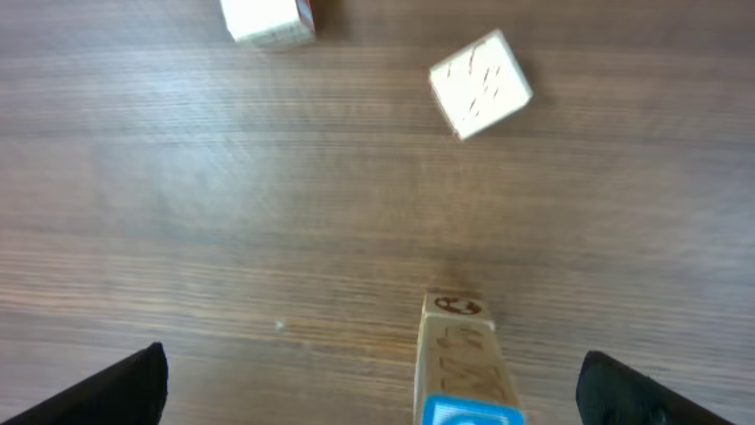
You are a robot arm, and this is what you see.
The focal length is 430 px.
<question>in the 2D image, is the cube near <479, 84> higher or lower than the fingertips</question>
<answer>Higher.</answer>
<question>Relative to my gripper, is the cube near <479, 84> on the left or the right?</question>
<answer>Right.</answer>
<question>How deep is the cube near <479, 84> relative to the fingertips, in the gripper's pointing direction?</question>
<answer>10.5 centimetres.</answer>
